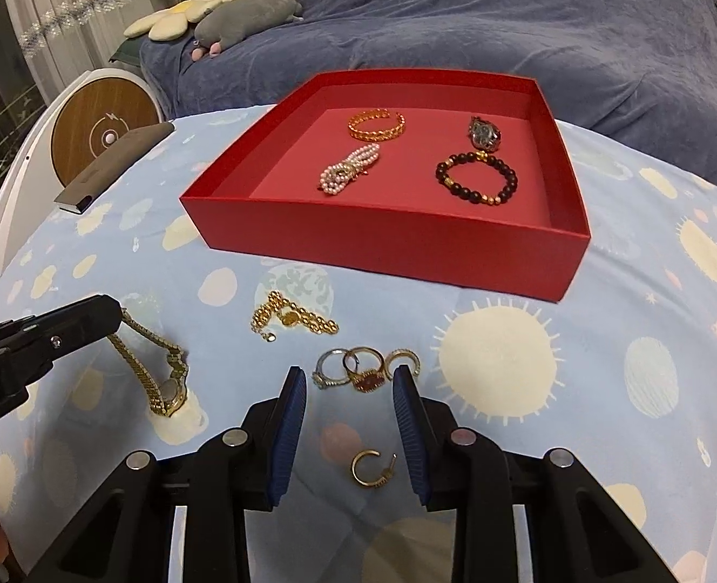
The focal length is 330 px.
Estimate depth: the surface at column 93, row 130. [centimetres] Answer in JSON. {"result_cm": 72.7}
Guess how far the surface at column 189, row 428 is from the lens. [centimetres] Answer in JSON. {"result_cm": 14.7}
whats closer to the camera the surface at column 450, row 306 or the surface at column 267, row 163
Answer in JSON. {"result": "surface at column 450, row 306"}
Depth of the surface at column 383, row 347 from the viewer in centimetres? Answer in JSON. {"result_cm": 16.3}
Depth check: which is nearer the camera, the surface at column 353, row 554 or the surface at column 569, row 151? Answer in JSON. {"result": "surface at column 353, row 554"}
How far is the surface at column 93, row 130 to the surface at column 267, row 163 in centimetres? Answer in JSON. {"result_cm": 98.7}
